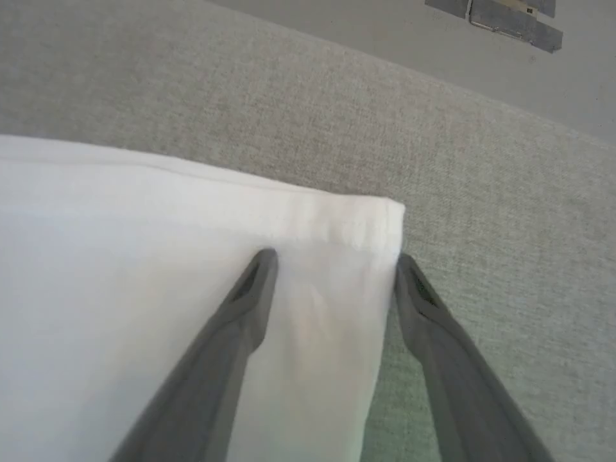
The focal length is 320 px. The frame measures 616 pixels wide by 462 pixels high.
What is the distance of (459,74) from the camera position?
0.487m

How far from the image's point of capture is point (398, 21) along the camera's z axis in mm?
489

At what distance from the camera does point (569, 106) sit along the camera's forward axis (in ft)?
1.610

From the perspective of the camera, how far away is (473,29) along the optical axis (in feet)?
1.618

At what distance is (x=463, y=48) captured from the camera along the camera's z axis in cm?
49.0

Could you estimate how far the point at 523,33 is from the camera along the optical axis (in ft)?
1.629
